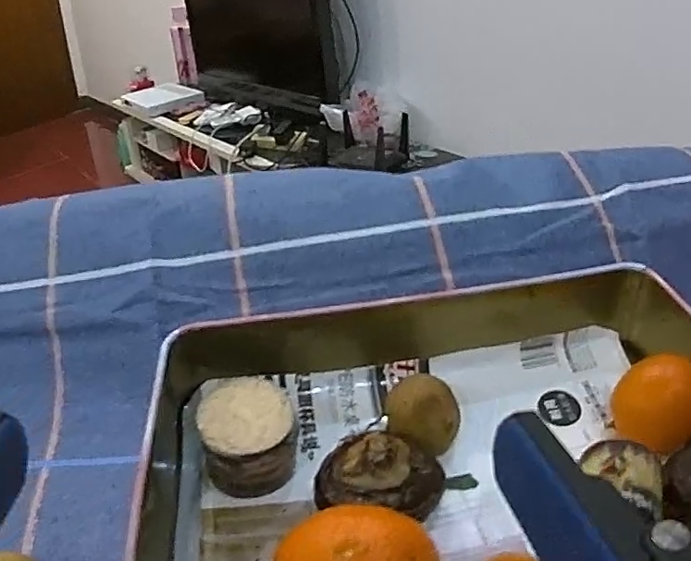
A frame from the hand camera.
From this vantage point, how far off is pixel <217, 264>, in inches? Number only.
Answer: 9.7
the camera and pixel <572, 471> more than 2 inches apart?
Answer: yes
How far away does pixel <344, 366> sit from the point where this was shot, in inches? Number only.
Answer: 8.9
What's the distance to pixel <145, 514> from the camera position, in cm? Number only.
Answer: 13.7
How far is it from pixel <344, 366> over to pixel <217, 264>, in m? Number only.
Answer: 0.072
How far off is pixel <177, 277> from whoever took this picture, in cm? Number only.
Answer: 24.2
